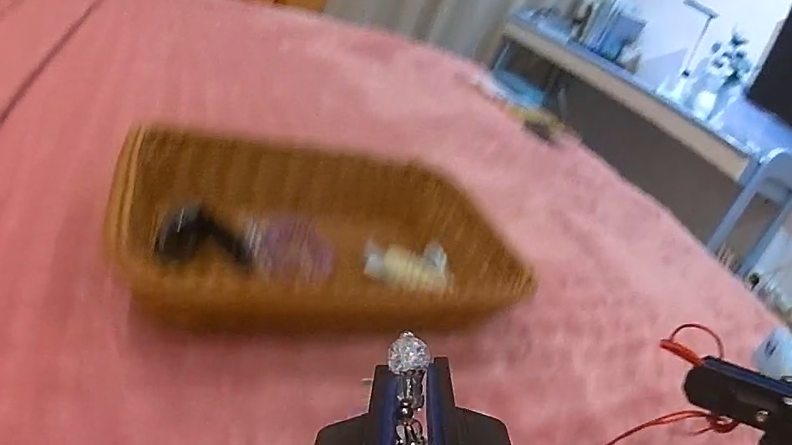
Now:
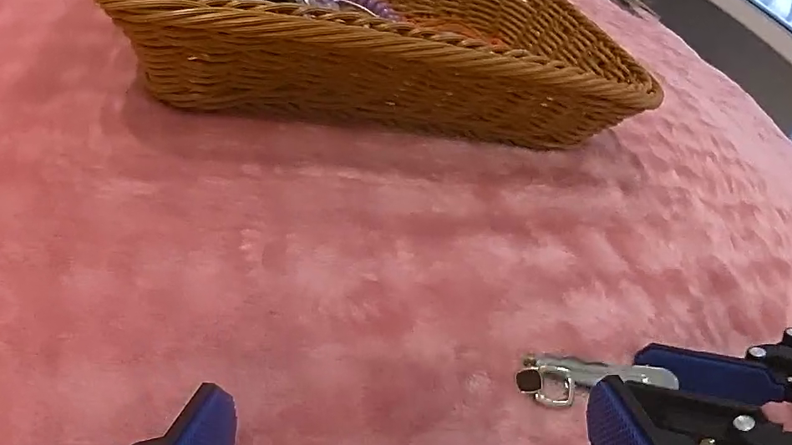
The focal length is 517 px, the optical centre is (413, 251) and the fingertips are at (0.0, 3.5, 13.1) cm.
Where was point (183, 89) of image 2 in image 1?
[172, 320]
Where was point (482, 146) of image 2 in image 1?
[394, 337]
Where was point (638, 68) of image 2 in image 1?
[518, 265]
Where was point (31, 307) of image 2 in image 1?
out of view
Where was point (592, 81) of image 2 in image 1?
[473, 297]
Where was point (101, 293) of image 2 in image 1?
out of view
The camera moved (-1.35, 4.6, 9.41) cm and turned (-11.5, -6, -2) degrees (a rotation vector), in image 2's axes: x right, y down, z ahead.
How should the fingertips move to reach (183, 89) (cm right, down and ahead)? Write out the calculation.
Match in image 1: (172, 320)
Lens distortion: too large to triangulate
Depth by eye ≈ 19.4 cm
Right of the camera ≈ -9.7 cm
Down from the camera ≈ -6.8 cm
From the fingertips = (right, down, depth) - fingertips = (-9.7, -6.8, 19.4) - (0.0, 3.5, 13.1) = (-9.7, -10.3, 6.3) cm
If I closed now, would that point be between the fingertips? no
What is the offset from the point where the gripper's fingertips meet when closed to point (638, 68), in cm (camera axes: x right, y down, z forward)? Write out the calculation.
Match in image 1: (518, 265)
Lens distortion: too large to triangulate
Depth by eye ≈ 27.3 cm
Right of the camera ≈ 13.4 cm
Down from the camera ≈ -10.9 cm
From the fingertips = (right, down, depth) - fingertips = (13.4, -10.9, 27.3) - (0.0, 3.5, 13.1) = (13.4, -14.4, 14.2) cm
If I closed now, would that point be between the fingertips? no
